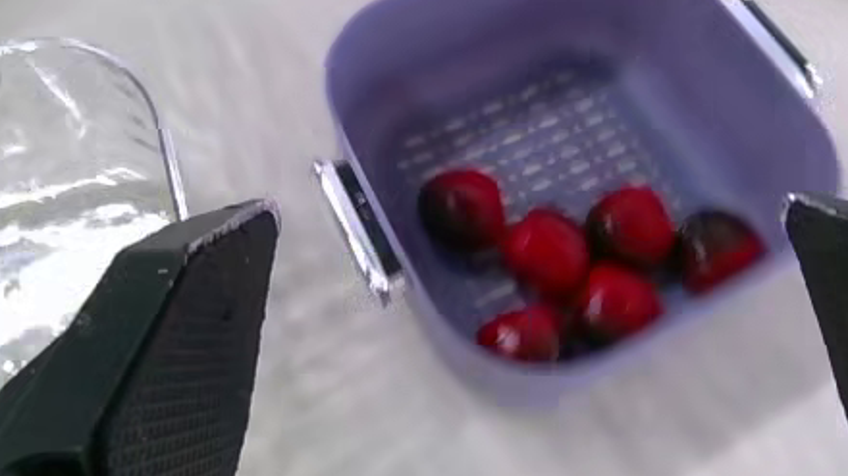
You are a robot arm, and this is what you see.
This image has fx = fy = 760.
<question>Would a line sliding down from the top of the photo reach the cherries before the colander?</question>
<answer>No</answer>
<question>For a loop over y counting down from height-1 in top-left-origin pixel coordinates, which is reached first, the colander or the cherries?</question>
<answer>The cherries</answer>
